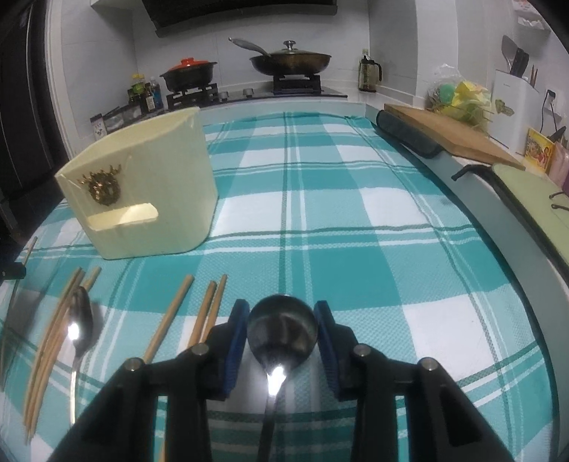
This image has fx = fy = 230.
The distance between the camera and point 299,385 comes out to 12.5 centimeters.
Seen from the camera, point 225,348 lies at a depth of 7.4 centimeters.
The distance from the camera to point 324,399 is 11.6 centimeters.
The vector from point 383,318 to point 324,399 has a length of 7.6 centimeters.
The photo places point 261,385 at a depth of 12.6 centimeters.
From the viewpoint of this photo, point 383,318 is 15.7 centimeters away.
